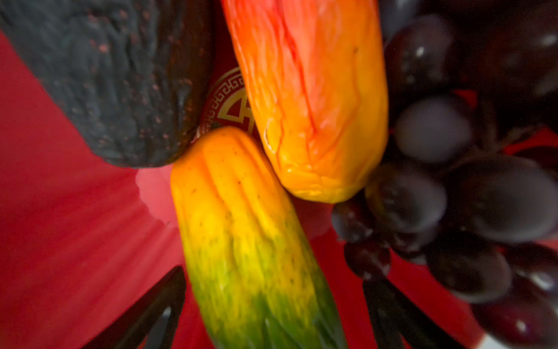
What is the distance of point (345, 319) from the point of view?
0.106m

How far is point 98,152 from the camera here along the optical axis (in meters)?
0.058

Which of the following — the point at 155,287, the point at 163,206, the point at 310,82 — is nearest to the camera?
the point at 310,82

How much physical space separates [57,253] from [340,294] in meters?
0.131

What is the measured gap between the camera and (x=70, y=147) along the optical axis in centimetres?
8.0

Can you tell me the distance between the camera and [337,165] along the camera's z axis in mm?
61

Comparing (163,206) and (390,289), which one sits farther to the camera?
(163,206)

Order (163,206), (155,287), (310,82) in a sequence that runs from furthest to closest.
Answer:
(163,206)
(155,287)
(310,82)

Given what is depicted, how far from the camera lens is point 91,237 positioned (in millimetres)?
86

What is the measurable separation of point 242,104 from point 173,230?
7.3 centimetres

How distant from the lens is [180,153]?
0.070 metres

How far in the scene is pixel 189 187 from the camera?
0.067 m

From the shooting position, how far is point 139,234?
0.099 meters

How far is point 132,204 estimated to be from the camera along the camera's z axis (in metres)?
0.096

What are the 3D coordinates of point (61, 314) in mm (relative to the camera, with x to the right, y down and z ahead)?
(-86, 51, 77)

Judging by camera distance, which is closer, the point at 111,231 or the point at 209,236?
the point at 209,236

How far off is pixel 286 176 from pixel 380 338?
0.076 metres

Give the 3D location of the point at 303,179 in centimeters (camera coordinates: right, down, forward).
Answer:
(0.8, 0.1, 6.5)

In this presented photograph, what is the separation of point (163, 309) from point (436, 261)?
0.324 ft

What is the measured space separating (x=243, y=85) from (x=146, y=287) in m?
0.103

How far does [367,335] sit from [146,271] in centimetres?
11.5
